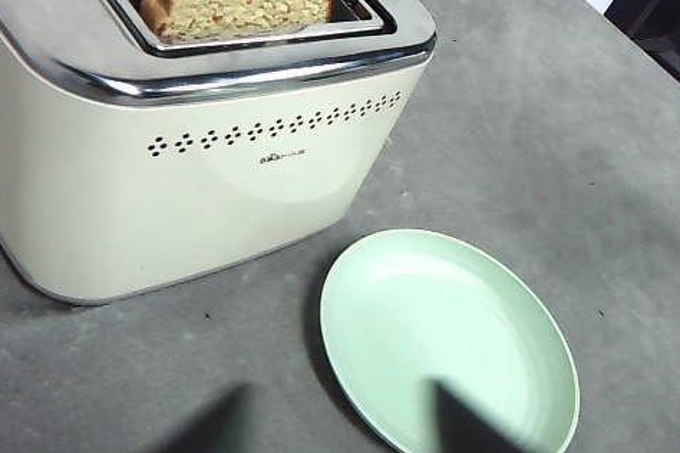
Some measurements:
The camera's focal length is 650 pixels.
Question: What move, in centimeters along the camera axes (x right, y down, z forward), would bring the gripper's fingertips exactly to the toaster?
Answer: (-9.5, -6.7, 18.3)

